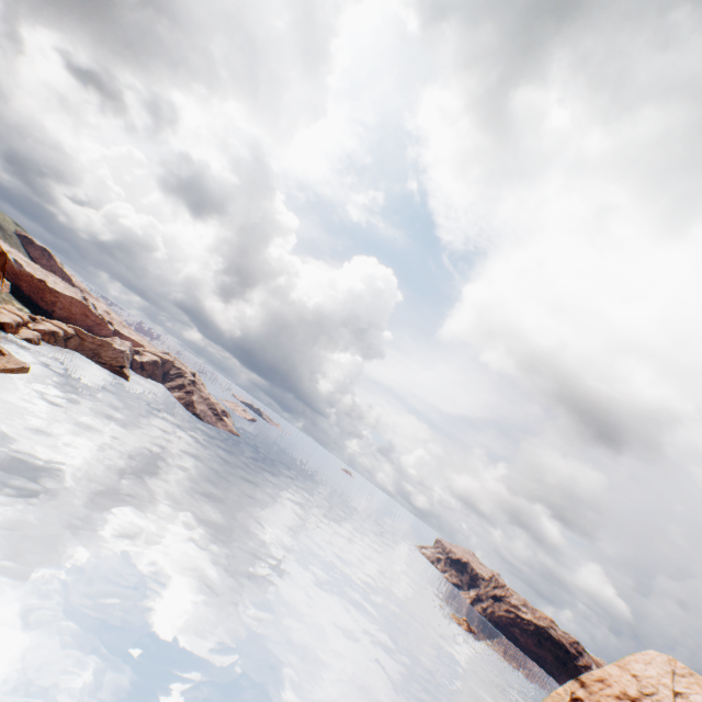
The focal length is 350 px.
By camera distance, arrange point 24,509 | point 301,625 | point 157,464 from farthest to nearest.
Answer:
point 157,464 → point 301,625 → point 24,509

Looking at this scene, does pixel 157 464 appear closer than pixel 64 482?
No

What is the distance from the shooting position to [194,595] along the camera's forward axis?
40.6 m

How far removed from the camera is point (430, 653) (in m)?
70.6

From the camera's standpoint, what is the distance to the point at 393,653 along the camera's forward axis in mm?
59938

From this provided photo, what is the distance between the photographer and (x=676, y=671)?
79688 mm

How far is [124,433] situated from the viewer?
70625 mm

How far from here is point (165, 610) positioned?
35562mm

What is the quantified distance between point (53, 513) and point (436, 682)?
214ft

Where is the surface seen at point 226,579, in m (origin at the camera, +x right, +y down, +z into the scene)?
(-16.84, 30.93, 47.47)

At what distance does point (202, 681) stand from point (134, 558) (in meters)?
15.2

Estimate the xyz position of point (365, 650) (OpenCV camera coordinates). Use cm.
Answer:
(230, 4655, 5447)

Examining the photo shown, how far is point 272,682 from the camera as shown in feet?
119

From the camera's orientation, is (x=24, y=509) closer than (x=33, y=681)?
No

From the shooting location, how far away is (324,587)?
65.9m

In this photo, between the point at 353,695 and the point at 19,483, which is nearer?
the point at 19,483

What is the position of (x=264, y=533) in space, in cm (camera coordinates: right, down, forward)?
(-1742, 3694, 7100)

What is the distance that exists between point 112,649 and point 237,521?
133 feet

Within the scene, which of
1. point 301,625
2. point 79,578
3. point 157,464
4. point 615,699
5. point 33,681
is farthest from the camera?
point 615,699

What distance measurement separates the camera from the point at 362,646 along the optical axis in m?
55.1

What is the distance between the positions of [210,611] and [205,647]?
5.35m

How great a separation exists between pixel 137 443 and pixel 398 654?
62.1m

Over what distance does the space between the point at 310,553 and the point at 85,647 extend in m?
56.9
